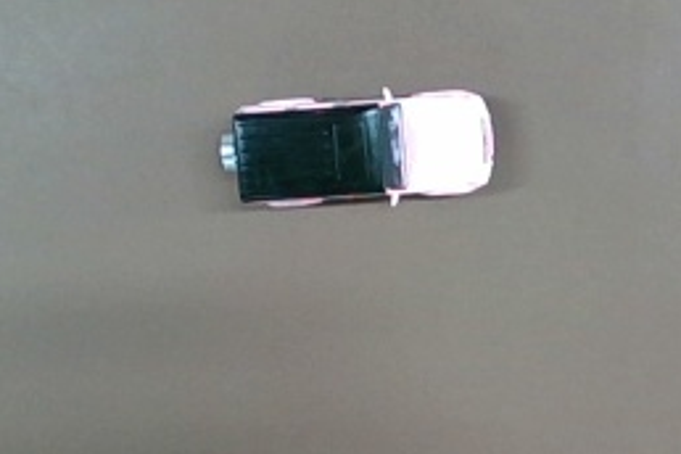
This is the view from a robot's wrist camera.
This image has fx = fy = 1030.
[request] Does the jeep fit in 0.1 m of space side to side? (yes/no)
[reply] yes
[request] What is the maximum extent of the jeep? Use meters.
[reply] 0.136 m
